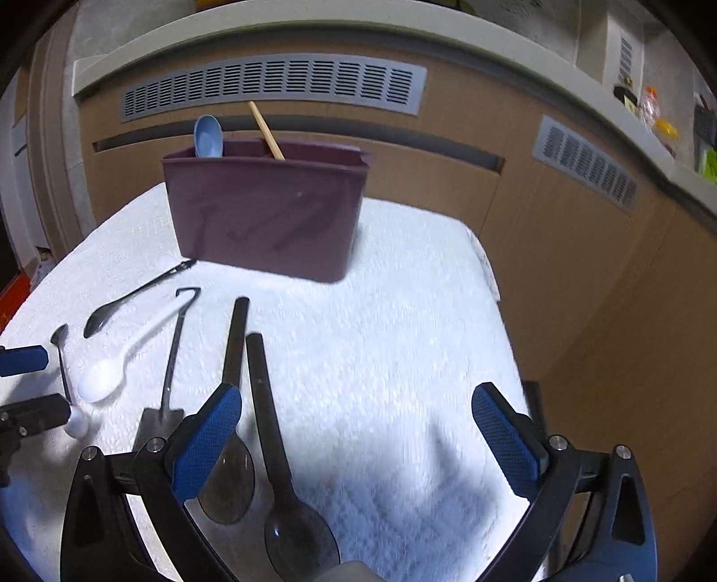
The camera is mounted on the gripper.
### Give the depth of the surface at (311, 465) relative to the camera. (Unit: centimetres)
~12.9 centimetres

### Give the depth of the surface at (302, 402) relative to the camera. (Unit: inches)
~6.2 inches

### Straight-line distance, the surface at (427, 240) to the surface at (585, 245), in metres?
~0.376 metres

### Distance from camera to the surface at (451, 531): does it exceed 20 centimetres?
No

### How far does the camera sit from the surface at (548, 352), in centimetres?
~60.8 centimetres

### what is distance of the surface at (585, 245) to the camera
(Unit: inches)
~15.8 inches

